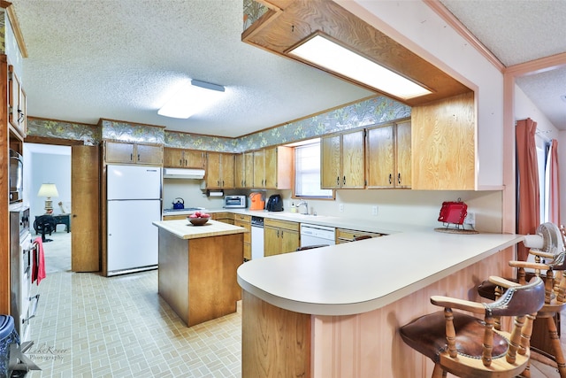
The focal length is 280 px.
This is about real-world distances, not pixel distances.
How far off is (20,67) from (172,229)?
1.78 m

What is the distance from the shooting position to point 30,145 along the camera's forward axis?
6910 mm

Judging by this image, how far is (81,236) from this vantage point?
4.41 meters

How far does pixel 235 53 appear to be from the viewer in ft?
7.17

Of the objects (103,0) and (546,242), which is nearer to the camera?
(103,0)

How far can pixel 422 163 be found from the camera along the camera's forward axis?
7.85 feet

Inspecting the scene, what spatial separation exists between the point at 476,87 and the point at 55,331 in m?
4.12

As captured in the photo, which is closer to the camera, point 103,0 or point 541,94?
point 103,0

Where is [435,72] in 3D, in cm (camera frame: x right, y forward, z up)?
(95, 174, 73)

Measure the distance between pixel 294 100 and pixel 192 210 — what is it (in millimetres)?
3009

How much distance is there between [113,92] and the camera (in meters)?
3.09

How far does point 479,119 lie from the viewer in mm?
2115

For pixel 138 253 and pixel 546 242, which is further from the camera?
pixel 138 253

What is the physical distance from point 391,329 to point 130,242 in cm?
420

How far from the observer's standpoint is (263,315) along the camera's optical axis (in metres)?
1.27

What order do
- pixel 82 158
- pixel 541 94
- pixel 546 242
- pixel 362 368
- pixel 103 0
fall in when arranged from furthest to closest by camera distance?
pixel 82 158 > pixel 541 94 > pixel 546 242 > pixel 103 0 > pixel 362 368

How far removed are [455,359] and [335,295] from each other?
1.89 feet

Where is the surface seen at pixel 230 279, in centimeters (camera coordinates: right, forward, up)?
(-56, 298, -96)

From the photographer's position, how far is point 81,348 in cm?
232

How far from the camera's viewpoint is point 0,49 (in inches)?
65.1

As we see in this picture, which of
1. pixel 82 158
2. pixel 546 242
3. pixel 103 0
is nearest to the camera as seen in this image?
pixel 103 0

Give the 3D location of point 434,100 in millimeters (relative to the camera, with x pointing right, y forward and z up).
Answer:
(1237, 2281, 721)

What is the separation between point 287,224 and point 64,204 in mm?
7764
